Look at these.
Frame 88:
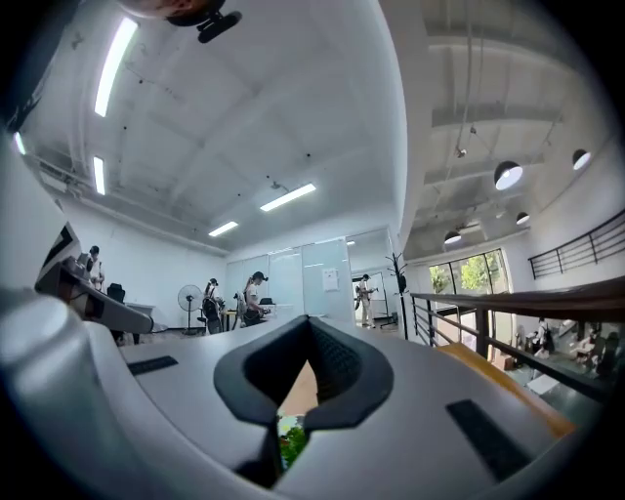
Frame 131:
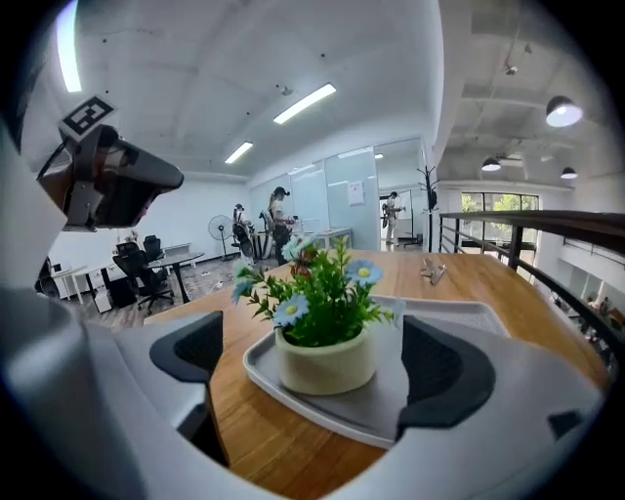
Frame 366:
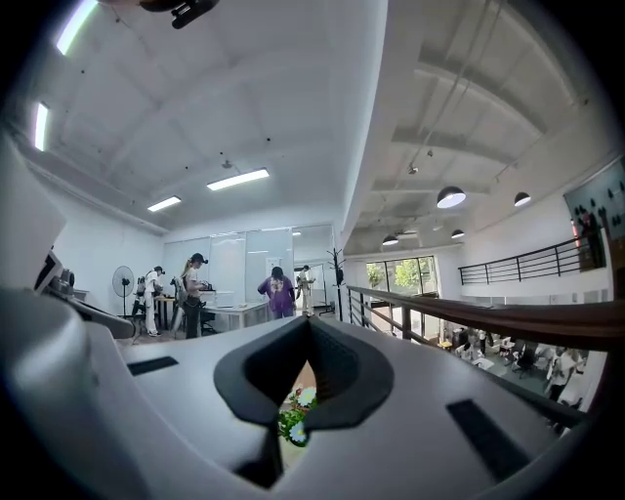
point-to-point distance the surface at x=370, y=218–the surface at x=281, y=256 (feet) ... 12.8
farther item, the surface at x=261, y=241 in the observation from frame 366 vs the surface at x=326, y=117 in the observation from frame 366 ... surface at x=261, y=241 in the observation from frame 366
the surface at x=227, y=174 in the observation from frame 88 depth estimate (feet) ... 10.1
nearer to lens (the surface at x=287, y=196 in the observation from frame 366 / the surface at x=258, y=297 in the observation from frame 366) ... surface at x=258, y=297 in the observation from frame 366
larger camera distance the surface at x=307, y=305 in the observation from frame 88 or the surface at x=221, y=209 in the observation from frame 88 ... surface at x=221, y=209 in the observation from frame 88
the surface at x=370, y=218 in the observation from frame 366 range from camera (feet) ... 17.7
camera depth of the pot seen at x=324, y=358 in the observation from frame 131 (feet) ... 0.4
